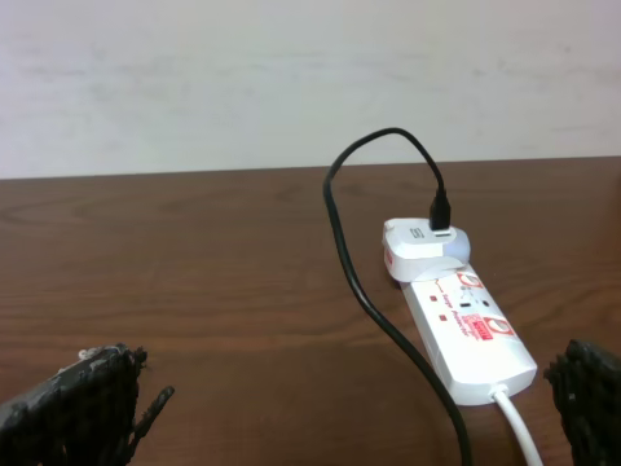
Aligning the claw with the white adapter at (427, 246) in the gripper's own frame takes 71 mm right and 84 mm down.
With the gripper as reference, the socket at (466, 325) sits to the right.
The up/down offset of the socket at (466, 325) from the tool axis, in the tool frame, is 121 mm down.
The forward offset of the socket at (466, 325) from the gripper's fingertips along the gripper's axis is 182 mm.
